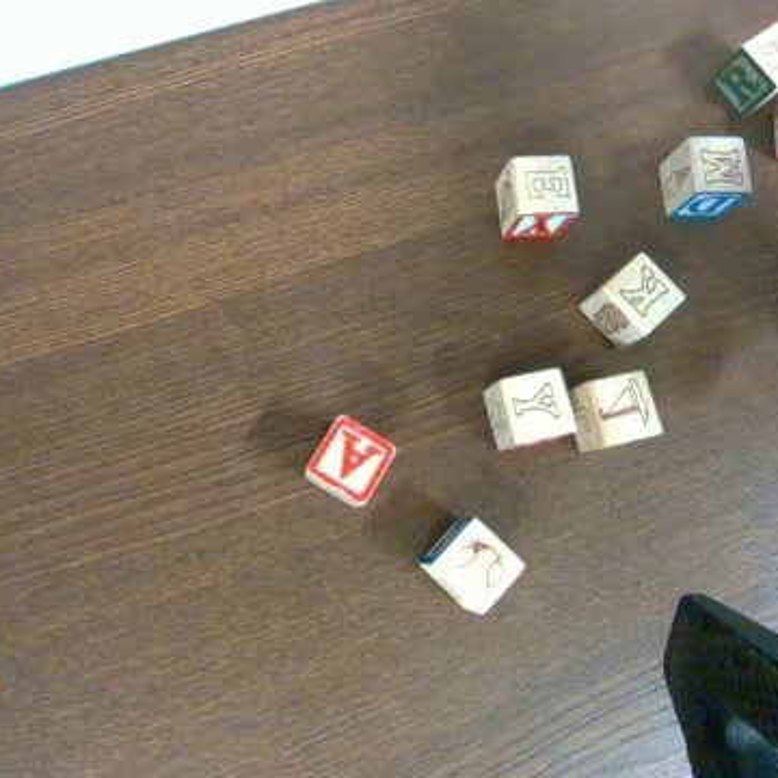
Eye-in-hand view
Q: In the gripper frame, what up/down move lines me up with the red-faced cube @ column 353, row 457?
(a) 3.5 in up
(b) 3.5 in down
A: b
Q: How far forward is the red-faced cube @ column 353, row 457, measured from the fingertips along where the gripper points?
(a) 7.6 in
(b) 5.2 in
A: a
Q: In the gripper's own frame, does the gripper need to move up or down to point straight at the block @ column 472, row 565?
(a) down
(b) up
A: a
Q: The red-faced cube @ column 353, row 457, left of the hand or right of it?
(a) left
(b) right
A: b
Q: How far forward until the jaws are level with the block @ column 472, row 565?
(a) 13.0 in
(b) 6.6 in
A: b
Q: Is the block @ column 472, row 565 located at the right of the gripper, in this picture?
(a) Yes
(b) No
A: a
